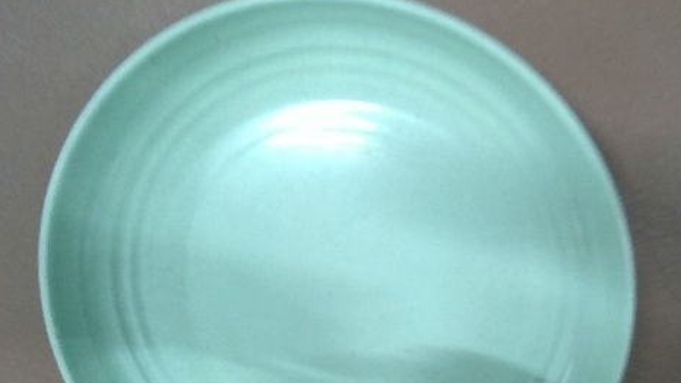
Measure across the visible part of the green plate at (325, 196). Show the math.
Physical size ≈ 19.2 cm
Edges: (41, 241), (629, 246)
Size in pixels = √((629 − 41)² + (246 − 241)²) = 588 px
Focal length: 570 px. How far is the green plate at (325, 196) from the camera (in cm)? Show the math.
Distance from the camera = focal length × physical size / size in pixels = 570 × 19.2 / 588 = 18.6 cm
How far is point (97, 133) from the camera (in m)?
0.185
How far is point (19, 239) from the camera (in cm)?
22.1
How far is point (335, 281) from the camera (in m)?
0.206
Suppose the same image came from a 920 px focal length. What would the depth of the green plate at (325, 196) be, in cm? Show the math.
Distance from the camera = focal length × physical size / size in pixels = 920 × 19.2 / 588 = 30.0 cm
